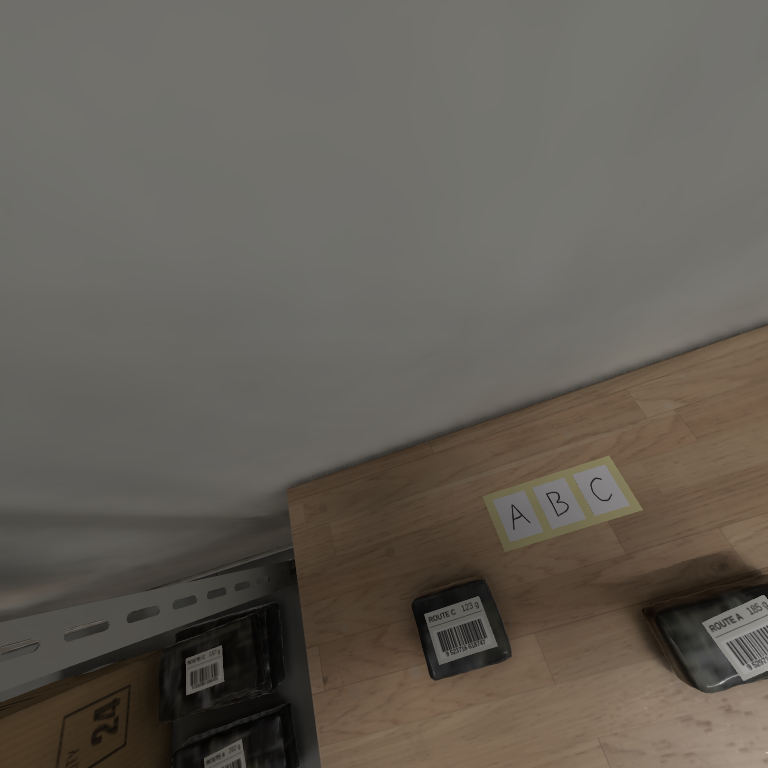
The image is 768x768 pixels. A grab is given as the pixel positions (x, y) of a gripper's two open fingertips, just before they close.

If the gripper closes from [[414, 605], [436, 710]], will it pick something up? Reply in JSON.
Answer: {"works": false, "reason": "finger_hits_object"}

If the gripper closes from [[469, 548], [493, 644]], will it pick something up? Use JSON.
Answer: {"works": false, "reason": "finger_hits_object"}

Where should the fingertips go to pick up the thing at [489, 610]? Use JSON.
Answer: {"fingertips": [[435, 576], [459, 676]]}

